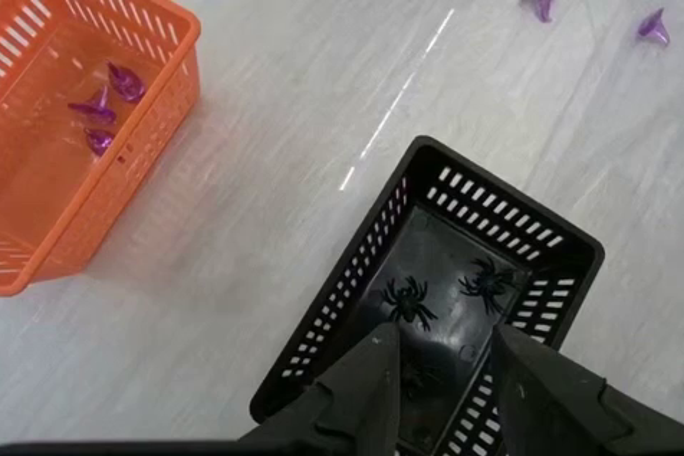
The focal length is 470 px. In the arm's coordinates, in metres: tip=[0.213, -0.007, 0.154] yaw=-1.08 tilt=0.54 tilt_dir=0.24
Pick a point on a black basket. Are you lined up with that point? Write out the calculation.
Black basket: at (450, 217)
Where the gripper would land: (382, 344)
Error right in the picture ~ 0.039 m
Error up in the picture ~ 0.073 m
Picture right, in the arm's axes = (cos(yaw), sin(yaw)) = (cos(-1.08), sin(-1.08)) = (0.471, -0.882)
Picture up, in the arm's axes = (-sin(yaw), cos(yaw)) = (0.882, 0.471)
Move = error right * picture right + error up * picture up = 0.039 * (0.471, -0.882) + 0.073 * (0.882, 0.471) = (0.083, 0.000) m
New position = tip + move = (0.213, -0.007) + (0.083, 0.000) = (0.296, -0.007) m
Distance to move = sqrt(0.083**2 + 0.000**2) = 0.083 m
Lined up (within 0.02 m)? 0.083 >= 0.02, so no
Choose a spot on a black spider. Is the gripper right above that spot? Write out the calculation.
Black spider: at (405, 299)
Where the gripper would land: (382, 344)
Error right in the picture ~ 0.014 m
Error up in the picture ~ 0.026 m
Picture right, in the arm's axes = (cos(yaw), sin(yaw)) = (cos(-1.08), sin(-1.08)) = (0.471, -0.882)
Picture up, in the arm's axes = (-sin(yaw), cos(yaw)) = (0.882, 0.471)
Move = error right * picture right + error up * picture up = 0.014 * (0.471, -0.882) + 0.026 * (0.882, 0.471) = (0.030, 0.000) m
New position = tip + move = (0.213, -0.007) + (0.030, 0.000) = (0.243, -0.007) m
Distance to move = sqrt(0.030**2 + 0.000**2) = 0.030 m
Lined up (within 0.02 m)? 0.030 >= 0.02, so no
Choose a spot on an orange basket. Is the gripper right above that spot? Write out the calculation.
Orange basket: at (35, 196)
Where the gripper would land: (382, 344)
Error right in the picture ~ -0.190 m
Error up in the picture ~ 0.080 m
Picture right, in the arm's axes = (cos(yaw), sin(yaw)) = (cos(-1.08), sin(-1.08)) = (0.471, -0.882)
Picture up, in the arm's axes = (-sin(yaw), cos(yaw)) = (0.882, 0.471)
Move = error right * picture right + error up * picture up = -0.190 * (0.471, -0.882) + 0.080 * (0.882, 0.471) = (-0.019, 0.205) m
New position = tip + move = (0.213, -0.007) + (-0.019, 0.205) = (0.194, 0.198) m
Distance to move = sqrt((-0.019)**2 + 0.205**2) = 0.206 m
Lined up (within 0.02 m)? 0.206 >= 0.02, so no
